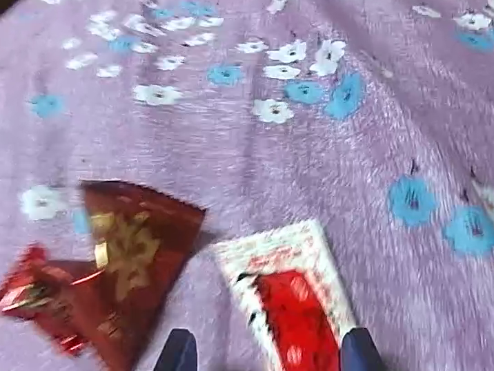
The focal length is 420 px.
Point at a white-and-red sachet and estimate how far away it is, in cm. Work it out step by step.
Position in the image: (294, 322)
Edges: (257, 340), (351, 311)
Span in pixels = sqrt((351 - 257)**2 + (340 - 311)**2) = 98 px
True span ~ 3.3 cm
Distance = focal length * true span / span in pixels = 420 * 3.3 / 98 = 14.1 cm
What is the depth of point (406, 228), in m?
0.156
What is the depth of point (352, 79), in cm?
19.5
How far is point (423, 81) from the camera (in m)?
0.211
